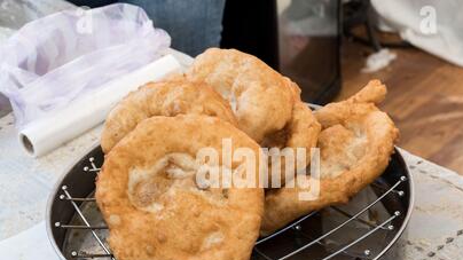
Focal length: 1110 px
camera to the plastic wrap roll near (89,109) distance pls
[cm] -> about 141.6 centimetres
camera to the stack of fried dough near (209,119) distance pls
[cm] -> about 103.6 centimetres
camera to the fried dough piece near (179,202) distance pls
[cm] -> about 103.4 centimetres
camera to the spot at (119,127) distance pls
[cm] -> about 109.9 centimetres
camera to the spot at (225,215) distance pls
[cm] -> about 102.4 centimetres
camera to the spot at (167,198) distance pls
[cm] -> about 104.5 centimetres
